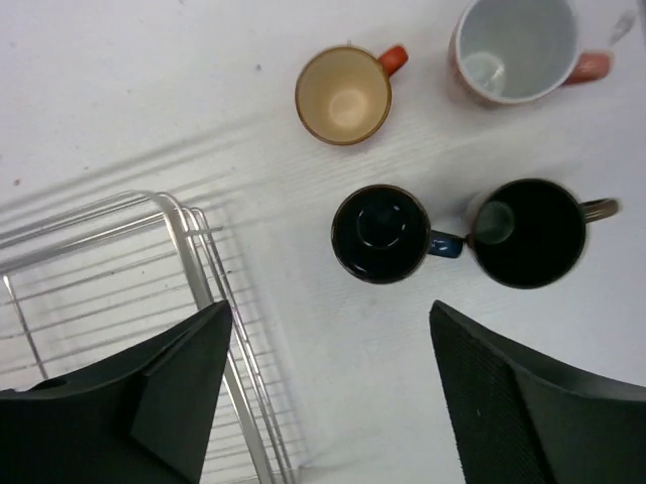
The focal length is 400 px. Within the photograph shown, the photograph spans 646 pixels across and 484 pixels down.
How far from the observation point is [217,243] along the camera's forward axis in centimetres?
34.7

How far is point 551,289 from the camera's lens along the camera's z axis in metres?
0.324

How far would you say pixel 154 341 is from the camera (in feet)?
0.324

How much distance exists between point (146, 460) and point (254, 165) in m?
0.279

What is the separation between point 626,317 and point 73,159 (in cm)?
49.2

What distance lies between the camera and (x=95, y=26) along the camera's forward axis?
1.089ft

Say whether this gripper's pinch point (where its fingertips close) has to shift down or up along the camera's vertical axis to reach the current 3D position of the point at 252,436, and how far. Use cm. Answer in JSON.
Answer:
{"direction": "down", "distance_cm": 10.2}

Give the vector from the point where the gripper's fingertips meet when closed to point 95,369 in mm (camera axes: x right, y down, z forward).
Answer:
(-47, 7, -69)

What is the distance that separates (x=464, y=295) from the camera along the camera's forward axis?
0.332 m

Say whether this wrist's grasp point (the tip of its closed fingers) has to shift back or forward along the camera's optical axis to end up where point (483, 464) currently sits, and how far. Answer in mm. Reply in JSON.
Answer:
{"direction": "back", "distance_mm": 57}

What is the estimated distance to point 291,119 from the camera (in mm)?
326

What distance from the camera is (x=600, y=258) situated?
31.6cm

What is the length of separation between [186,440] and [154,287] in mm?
287

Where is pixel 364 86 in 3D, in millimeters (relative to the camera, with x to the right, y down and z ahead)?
(23, -110, 269)

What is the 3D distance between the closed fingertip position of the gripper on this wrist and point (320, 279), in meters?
0.194

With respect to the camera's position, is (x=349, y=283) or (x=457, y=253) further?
(x=349, y=283)

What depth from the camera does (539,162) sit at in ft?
1.018

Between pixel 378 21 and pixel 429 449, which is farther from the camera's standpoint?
pixel 429 449

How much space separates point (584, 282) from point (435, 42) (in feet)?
0.742

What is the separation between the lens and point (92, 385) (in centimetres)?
6.6

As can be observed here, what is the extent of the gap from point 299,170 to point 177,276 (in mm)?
146

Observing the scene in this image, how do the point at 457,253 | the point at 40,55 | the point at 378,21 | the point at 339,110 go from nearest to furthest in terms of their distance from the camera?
1. the point at 457,253
2. the point at 339,110
3. the point at 378,21
4. the point at 40,55

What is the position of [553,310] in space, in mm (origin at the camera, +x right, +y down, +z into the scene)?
(184, 51, 326)

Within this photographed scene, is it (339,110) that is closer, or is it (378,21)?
(339,110)

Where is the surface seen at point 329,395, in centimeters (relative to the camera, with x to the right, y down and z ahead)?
(-0.1, 13.3, 35.7)

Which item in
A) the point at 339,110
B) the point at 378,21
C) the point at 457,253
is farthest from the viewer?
the point at 378,21

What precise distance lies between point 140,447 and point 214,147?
293 mm
